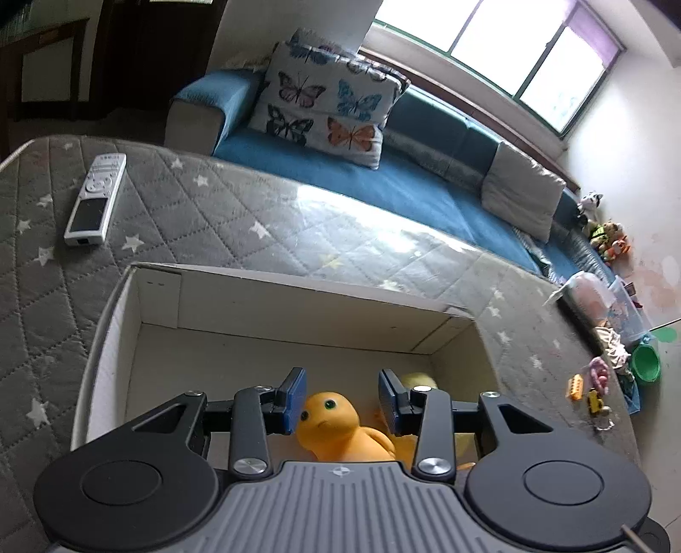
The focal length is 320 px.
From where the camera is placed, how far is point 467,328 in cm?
27.0

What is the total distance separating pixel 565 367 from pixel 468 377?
0.30 meters

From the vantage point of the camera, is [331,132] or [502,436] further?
[331,132]

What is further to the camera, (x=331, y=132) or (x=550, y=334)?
(x=331, y=132)

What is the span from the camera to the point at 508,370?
0.35 metres

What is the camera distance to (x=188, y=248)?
10.84 inches

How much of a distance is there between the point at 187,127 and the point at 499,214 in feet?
5.43

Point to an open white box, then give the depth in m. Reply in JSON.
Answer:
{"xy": [298, 297], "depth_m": 0.210}

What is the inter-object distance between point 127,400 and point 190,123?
3.270 feet

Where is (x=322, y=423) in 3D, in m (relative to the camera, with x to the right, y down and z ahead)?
(-0.012, 0.073, 0.177)

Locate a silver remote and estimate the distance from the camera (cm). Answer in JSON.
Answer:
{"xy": [95, 200], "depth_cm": 24.1}

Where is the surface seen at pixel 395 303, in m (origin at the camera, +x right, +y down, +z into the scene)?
(0.038, 0.003, 0.232)

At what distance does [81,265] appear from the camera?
212 mm

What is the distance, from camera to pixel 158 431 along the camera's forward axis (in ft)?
0.24

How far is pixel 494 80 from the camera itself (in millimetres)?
1877

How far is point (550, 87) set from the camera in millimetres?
1815

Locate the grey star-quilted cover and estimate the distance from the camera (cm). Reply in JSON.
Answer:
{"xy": [396, 234], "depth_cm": 42.8}

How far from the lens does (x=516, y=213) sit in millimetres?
1667

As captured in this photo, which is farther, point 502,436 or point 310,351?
point 310,351

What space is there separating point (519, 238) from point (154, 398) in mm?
1886
